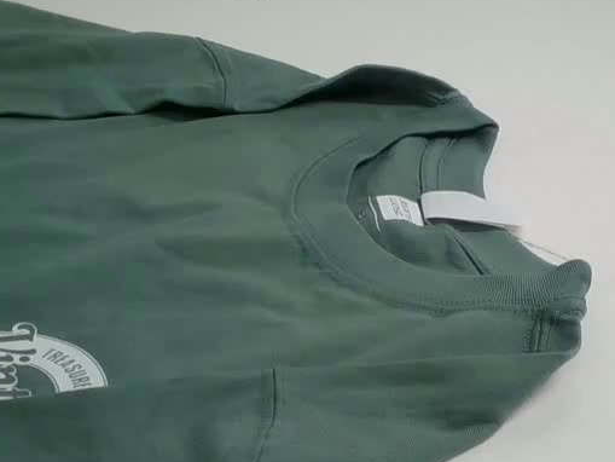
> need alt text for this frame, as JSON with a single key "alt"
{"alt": "A green shirt with a white printed graphic lying sideways on a pale surface, its collar pointing right."}
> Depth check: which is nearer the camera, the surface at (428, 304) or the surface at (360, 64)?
The surface at (428, 304) is closer to the camera.
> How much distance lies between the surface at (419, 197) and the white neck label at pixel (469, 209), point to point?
I'd say 2.5 centimetres.
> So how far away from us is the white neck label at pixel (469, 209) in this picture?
It's roughly 49.6 centimetres from the lens.
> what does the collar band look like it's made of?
It looks like ribbed knit fabric.
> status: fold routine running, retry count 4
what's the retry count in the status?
The retry count is 4.
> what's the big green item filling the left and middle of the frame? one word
Shirt
